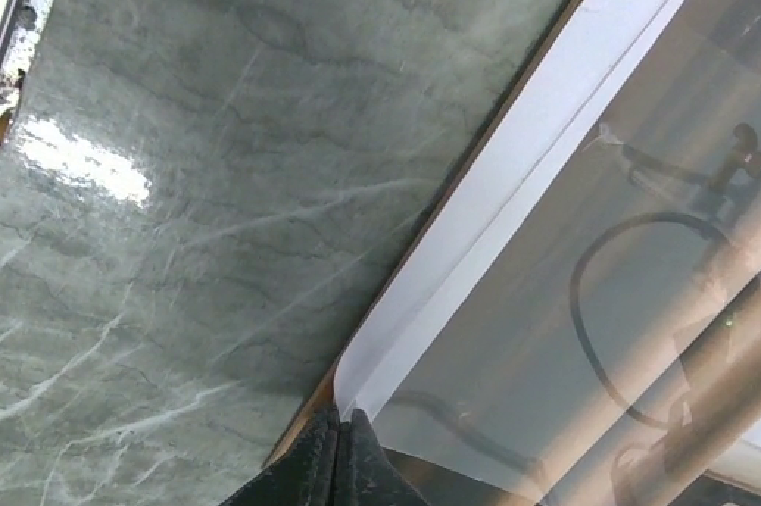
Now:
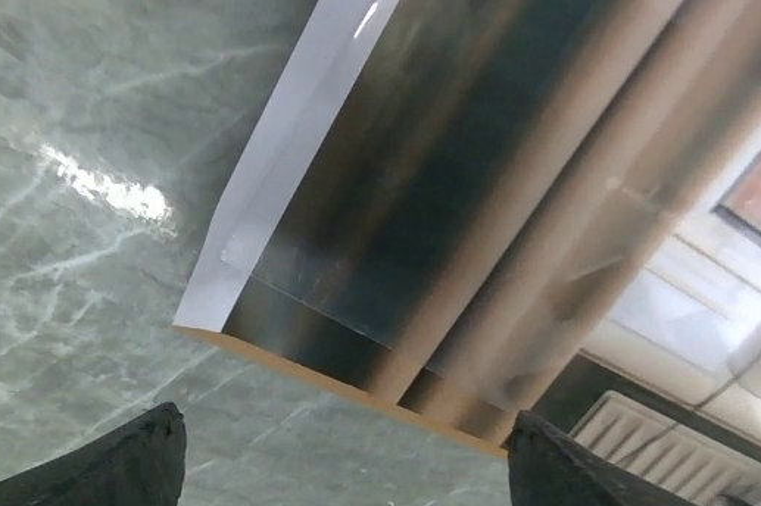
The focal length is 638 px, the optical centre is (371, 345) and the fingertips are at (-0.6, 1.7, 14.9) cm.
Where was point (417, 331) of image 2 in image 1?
[537, 471]
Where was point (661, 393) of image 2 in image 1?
out of view
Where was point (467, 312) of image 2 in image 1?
[593, 449]
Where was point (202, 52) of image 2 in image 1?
[317, 191]
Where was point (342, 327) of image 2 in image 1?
[457, 475]
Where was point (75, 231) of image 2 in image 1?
[145, 393]
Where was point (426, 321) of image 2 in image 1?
[548, 461]
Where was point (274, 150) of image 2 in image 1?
[422, 292]
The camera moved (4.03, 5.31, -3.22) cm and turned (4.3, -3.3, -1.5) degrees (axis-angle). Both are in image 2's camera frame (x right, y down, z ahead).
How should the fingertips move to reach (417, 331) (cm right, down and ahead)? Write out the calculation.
Match in image 1: (537, 471)
Lens distortion: small
With the camera's turn undone = (537, 471) rotated by (-4.3, 3.3, 1.5) degrees = (576, 529)
Shift in y = 529 − 331 = 198 px
Pixels from centre = 529 − 345 = 184 px
Depth = (focal length × move down − pixels from centre × move ahead) ÷ shift = (638 × 5.31 − 184 × (-3.22)) ÷ 198 = (3387.78 − (-592.48)) ÷ 198 = 3980.26 ÷ 198 = 20.1 cm
Right of the camera = (x − centre x) × depth ÷ focal length = (417 − 371) × 20.1 ÷ 638 = 1.4 cm
Down from the camera = (y − centre y) × depth ÷ focal length = (331 − 345) × 20.1 ÷ 638 = -0.4 cm
Offset = (right, down, depth) − fingertips = (1.4, -0.4, 20.1) − (-0.6, 1.7, 14.9) = (2.0, -2.1, 5.2) cm
Would the fingertips close on that exact spot? no
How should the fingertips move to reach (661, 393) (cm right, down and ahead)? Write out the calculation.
Match in image 1: out of view, so can't triangulate
Depth by eye ≈ 23.0 cm
Right of the camera = (x − centre x) × depth ÷ focal length = (661 − 371) × 23.0 ÷ 638 = 10.5 cm
Down from the camera = (y − centre y) × depth ÷ focal length = (393 − 345) × 23.0 ÷ 638 = 1.7 cm
Offset = (right, down, depth) − fingertips = (10.5, 1.7, 23.0) − (-0.6, 1.7, 14.9) = (11.1, 0.0, 8.1) cm
Would the fingertips close on that exact spot? no
